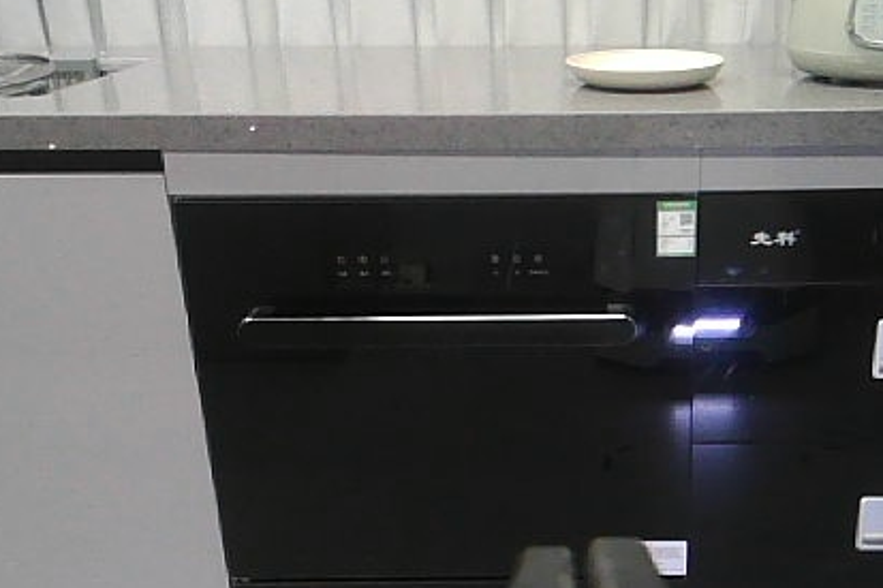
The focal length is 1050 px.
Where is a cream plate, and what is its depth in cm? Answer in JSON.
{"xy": [689, 73], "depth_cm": 122.0}
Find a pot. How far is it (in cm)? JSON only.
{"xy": [869, 24], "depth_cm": 118.6}
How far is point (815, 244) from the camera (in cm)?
117.9
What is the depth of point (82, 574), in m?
1.353
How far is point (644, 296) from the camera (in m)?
1.204
